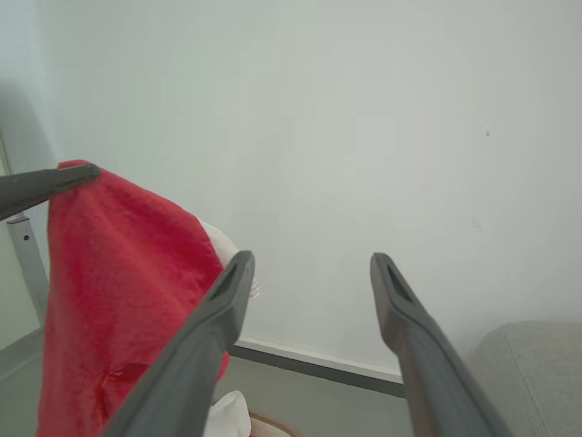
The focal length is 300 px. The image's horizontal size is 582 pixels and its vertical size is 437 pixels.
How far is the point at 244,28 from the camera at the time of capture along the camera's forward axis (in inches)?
22.73

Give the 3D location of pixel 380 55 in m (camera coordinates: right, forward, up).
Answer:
(0.150, 0.504, 0.275)

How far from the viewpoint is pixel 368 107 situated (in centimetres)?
53.3

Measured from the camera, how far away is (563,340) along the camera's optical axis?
332 millimetres

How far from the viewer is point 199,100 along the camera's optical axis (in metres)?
0.653

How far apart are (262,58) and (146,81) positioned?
286mm

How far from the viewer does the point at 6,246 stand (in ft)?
2.431

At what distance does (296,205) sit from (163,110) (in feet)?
1.199

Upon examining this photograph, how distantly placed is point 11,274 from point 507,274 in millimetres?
1127

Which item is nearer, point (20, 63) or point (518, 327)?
point (518, 327)

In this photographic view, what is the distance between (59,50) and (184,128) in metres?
0.393

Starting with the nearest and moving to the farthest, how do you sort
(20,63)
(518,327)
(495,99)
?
(518,327)
(495,99)
(20,63)

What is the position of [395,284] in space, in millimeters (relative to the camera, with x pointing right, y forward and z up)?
(32, 88, -20)

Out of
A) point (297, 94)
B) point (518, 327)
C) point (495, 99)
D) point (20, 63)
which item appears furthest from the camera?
point (20, 63)

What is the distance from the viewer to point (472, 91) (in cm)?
46.5

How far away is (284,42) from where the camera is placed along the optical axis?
21.93 inches

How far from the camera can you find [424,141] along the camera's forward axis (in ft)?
1.679

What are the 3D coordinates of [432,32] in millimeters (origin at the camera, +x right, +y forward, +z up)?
(224, 467, 297)

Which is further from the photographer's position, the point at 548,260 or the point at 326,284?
the point at 326,284

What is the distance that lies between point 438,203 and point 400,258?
132 mm

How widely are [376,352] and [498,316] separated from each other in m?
0.275

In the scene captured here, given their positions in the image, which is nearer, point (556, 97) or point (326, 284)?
point (556, 97)

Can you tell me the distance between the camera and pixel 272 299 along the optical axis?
0.726m
